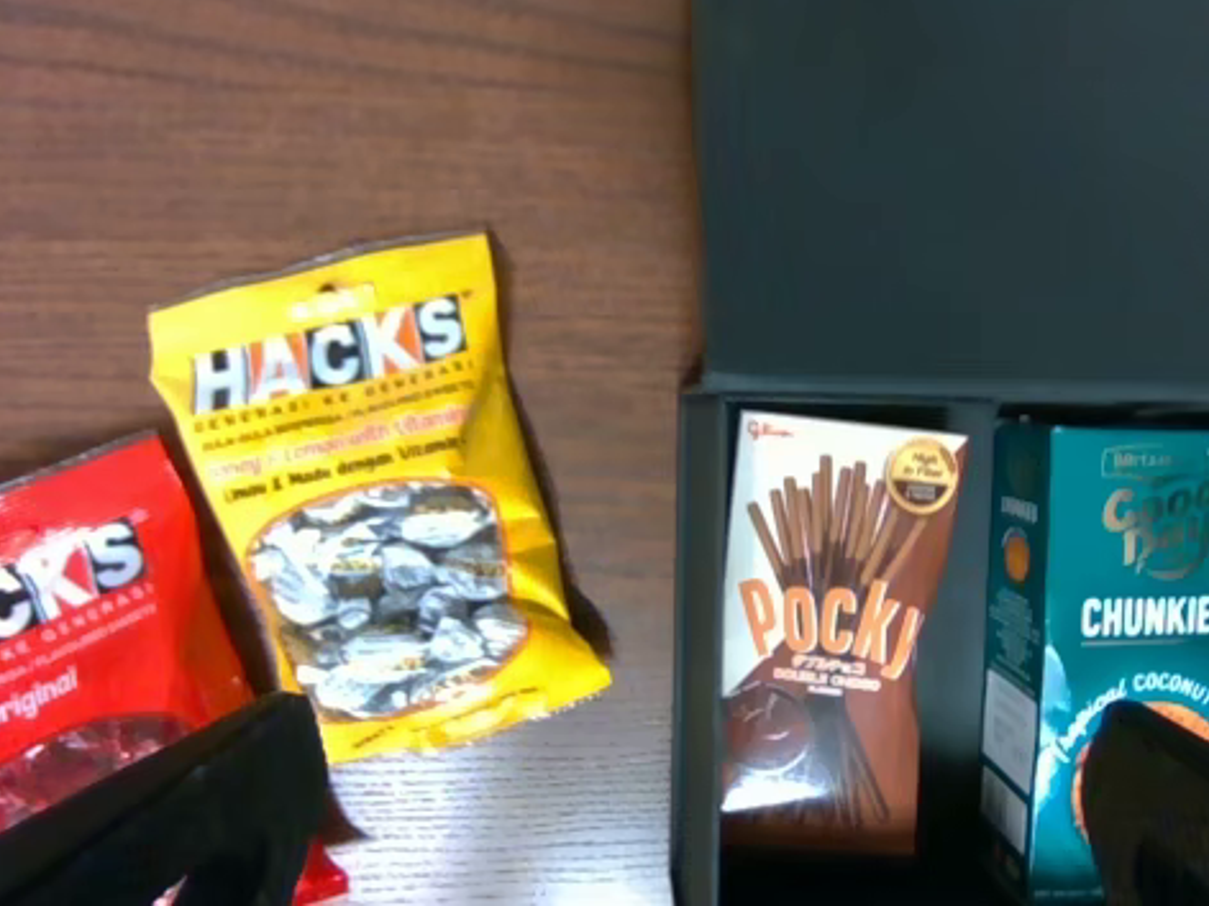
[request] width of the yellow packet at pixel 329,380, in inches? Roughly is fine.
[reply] 4 in
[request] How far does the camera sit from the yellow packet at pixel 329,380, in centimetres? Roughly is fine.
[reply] 26 cm
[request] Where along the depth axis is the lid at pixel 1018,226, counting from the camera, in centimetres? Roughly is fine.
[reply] 24 cm
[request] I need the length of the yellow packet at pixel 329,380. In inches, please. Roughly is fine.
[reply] 6 in
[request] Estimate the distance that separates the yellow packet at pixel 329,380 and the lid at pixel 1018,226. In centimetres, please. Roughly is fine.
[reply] 22 cm
